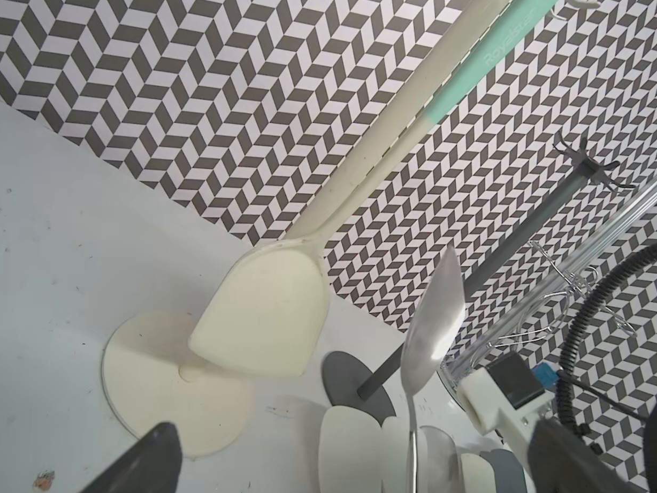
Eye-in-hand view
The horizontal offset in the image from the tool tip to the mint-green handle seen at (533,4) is 4.4 in to the right.
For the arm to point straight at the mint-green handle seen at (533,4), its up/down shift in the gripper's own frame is 4.0 in up.
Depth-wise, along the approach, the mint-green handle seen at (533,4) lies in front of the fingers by 6.9 in.
